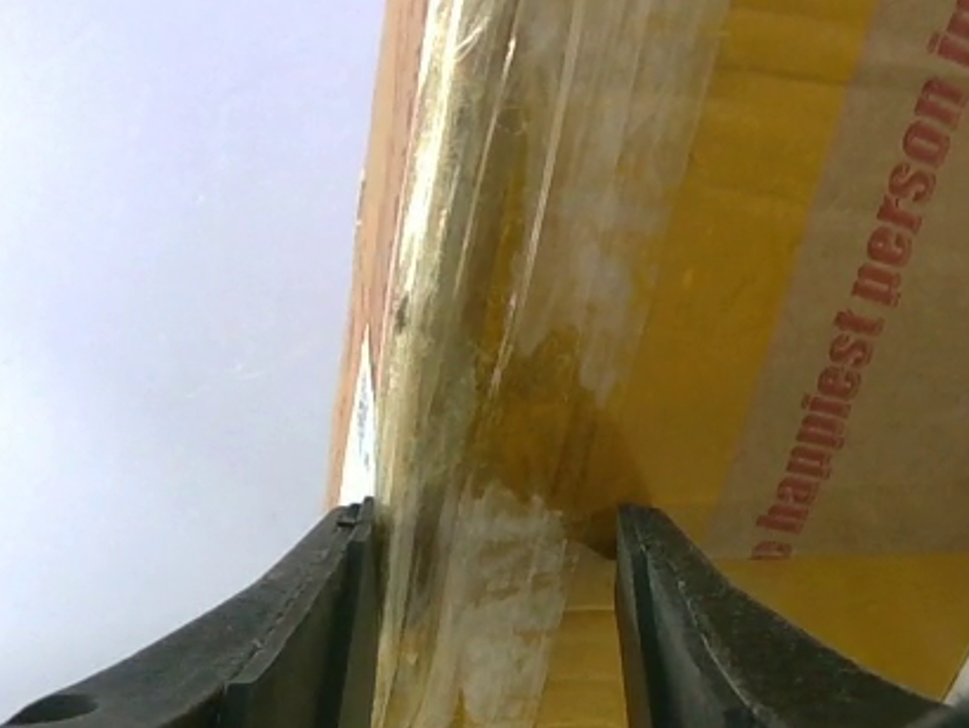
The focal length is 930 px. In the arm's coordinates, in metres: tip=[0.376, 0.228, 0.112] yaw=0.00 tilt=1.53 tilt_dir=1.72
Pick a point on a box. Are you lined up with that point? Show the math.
Box: pixel (811, 159)
Where the gripper would land if it went straight down: (811, 560)
Gap right in the image ≈ 0.056 m
Gap up in the image ≈ 0.034 m
Image right, in the arm's axes = (cos(yaw), sin(yaw)) = (cos(0.00), sin(0.00)) = (1.000, 0.000)
Image up, in the arm's axes = (-sin(yaw), cos(yaw)) = (0.000, 1.000)
Move = gap right × image right + gap up × image up = 0.056 × (1.000, 0.000) + 0.034 × (0.000, 1.000) = (0.056, 0.034) m
Goal = tip + move = (0.376, 0.228) + (0.056, 0.034) = (0.432, 0.262) m
Distance to move = √(0.056² + 0.034²) = 0.066 m
Lined up (within 0.02 m)? 0.066 ≥ 0.02, so no
